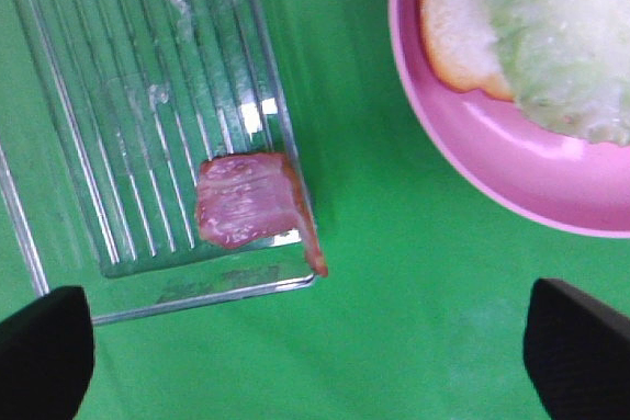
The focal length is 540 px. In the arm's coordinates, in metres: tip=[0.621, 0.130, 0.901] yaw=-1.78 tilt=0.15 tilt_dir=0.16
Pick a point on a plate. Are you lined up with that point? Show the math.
Plate: at (572, 185)
Spot straight below the gripper: (320, 167)
Gap right in the image ≈ 0.124 m
Gap up in the image ≈ -0.003 m
Image right, in the arm's axes = (cos(yaw), sin(yaw)) = (cos(-1.78), sin(-1.78)) = (-0.208, -0.978)
Image up, in the arm's axes = (-sin(yaw), cos(yaw)) = (0.978, -0.208)
Move = gap right × image right + gap up × image up = 0.124 × (-0.208, -0.978) + (-0.003) × (0.978, -0.208) = (-0.029, -0.121) m
New position = tip + move = (0.621, 0.130) + (-0.029, -0.121) = (0.592, 0.009) m
Length of the move = √((-0.029)² + (-0.121)²) = 0.124 m
Lined up (within 0.02 m)? 0.124 ≥ 0.02, so no
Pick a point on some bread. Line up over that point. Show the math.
Bread: at (458, 33)
Spot straight below the gripper: (320, 167)
Gap right in the image ≈ 0.061 m
Gap up in the image ≈ 0.068 m
Image right, in the arm's axes = (cos(yaw), sin(yaw)) = (cos(-1.78), sin(-1.78)) = (-0.208, -0.978)
Image up, in the arm's axes = (-sin(yaw), cos(yaw)) = (0.978, -0.208)
Move = gap right × image right + gap up × image up = 0.061 × (-0.208, -0.978) + 0.068 × (0.978, -0.208) = (0.054, -0.074) m
New position = tip + move = (0.621, 0.130) + (0.054, -0.074) = (0.675, 0.056) m
Length of the move = √(0.054² + (-0.074)²) = 0.092 m
Lined up before moving (within 0.02 m)? 0.092 ≥ 0.02, so no
